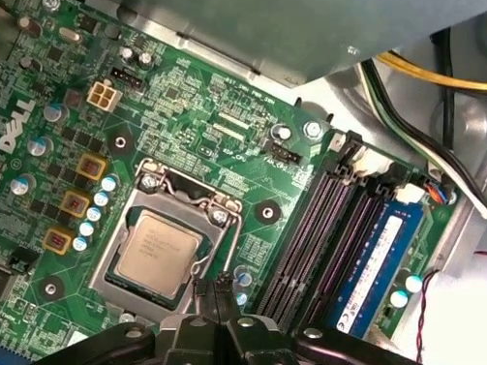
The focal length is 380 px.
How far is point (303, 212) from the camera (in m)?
0.18
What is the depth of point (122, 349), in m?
0.10
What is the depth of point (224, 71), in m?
0.18
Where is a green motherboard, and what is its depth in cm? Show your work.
Location: (185, 115)
Opposite edges: (20, 354), (166, 46)
Size in the image = √((166 − 20)² + (354 − 46)²) = 341 px
True size ≈ 15.8 cm
Distance from the camera = focal length × true size / size in the image = 380 × 15.8 / 341 = 17.6 cm
